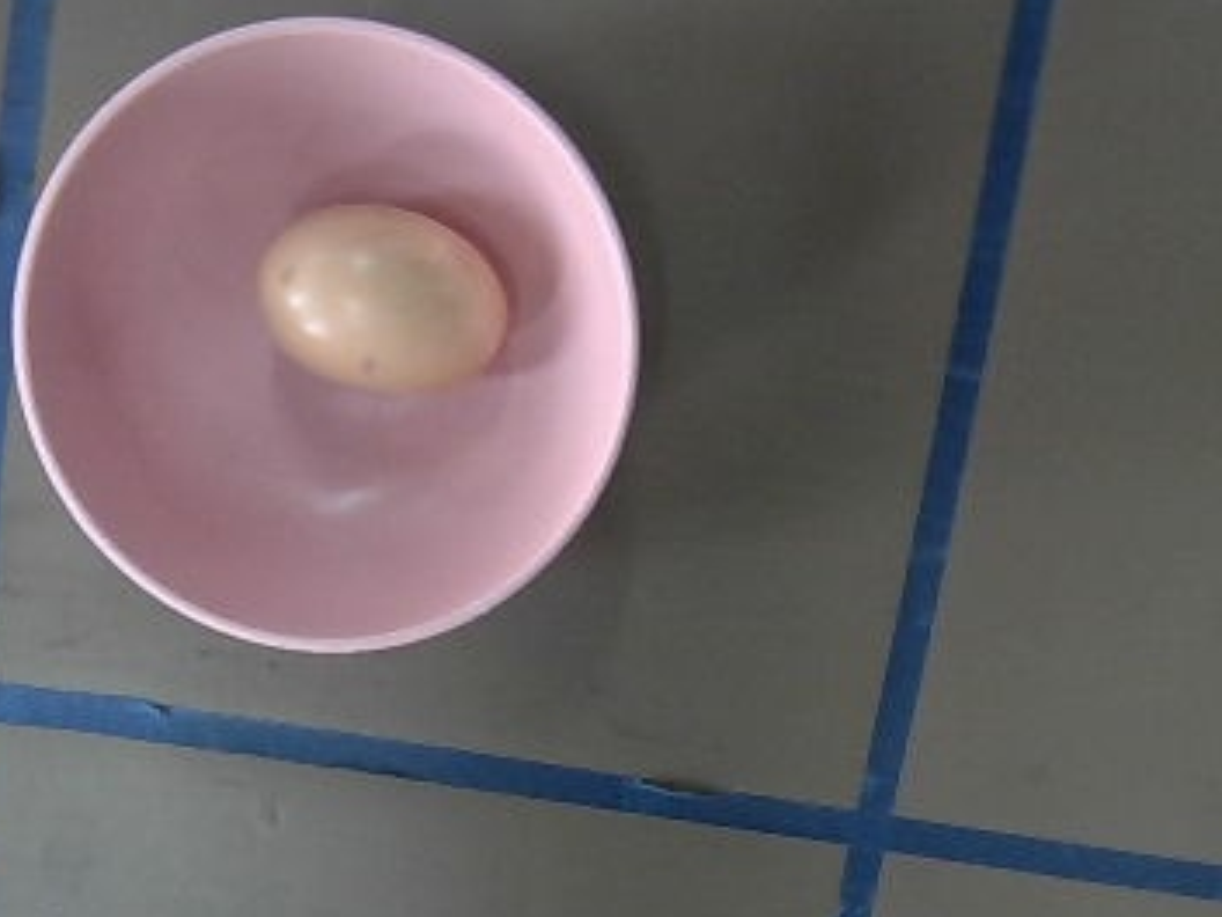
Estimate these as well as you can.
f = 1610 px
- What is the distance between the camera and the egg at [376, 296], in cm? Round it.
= 36
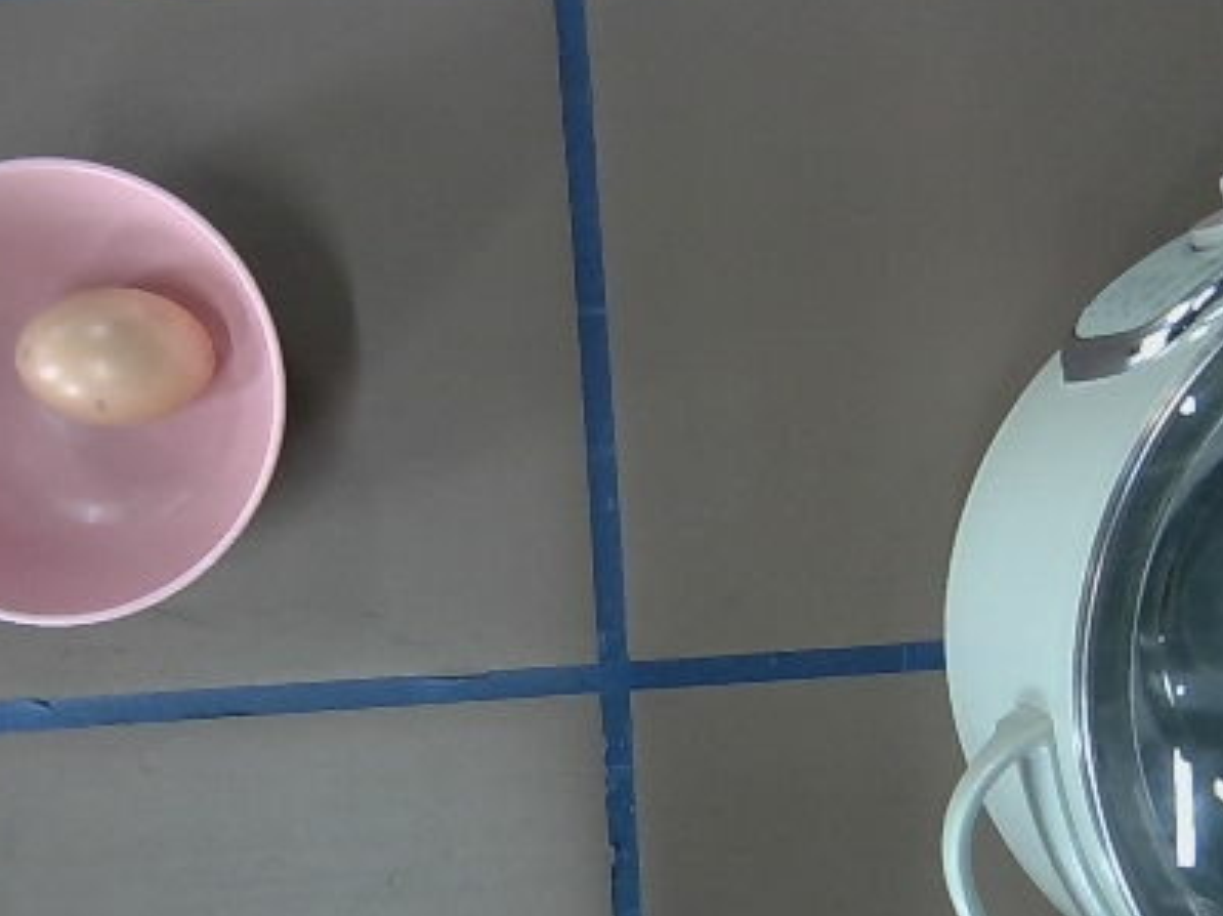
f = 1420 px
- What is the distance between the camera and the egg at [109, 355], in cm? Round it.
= 43
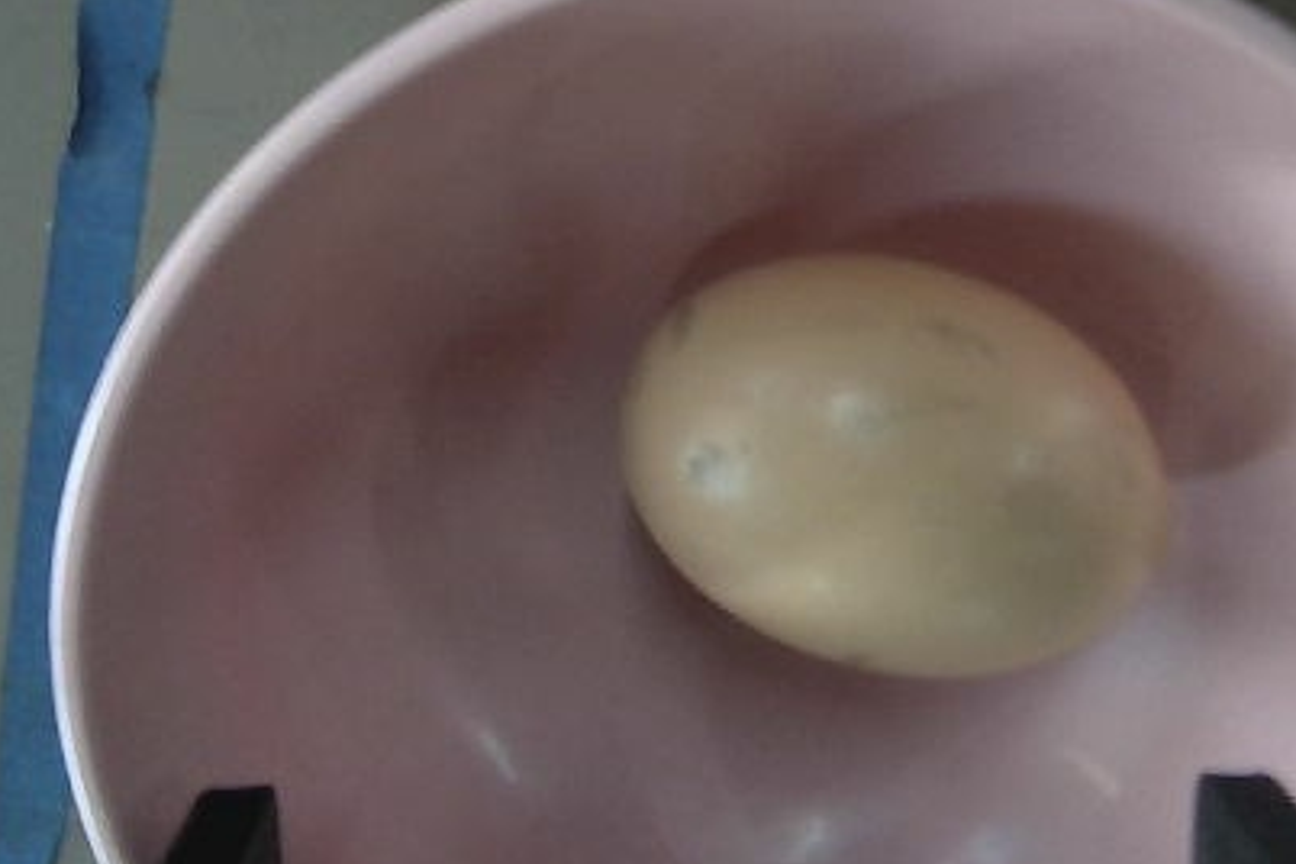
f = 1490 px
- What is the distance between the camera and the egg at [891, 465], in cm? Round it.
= 14
